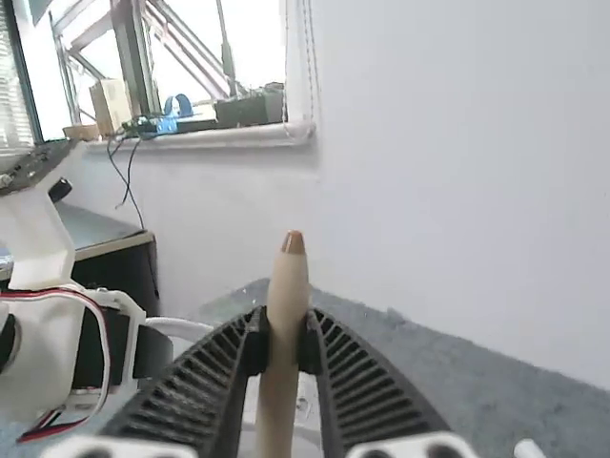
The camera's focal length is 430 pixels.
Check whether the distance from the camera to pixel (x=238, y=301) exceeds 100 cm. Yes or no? no
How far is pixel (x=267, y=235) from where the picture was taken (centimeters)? 88.9 cm
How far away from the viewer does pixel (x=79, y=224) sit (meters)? 1.732 m
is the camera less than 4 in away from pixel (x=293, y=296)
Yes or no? no
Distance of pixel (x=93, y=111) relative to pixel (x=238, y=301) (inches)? 54.2 in
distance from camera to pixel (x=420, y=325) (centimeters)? 60.6 cm
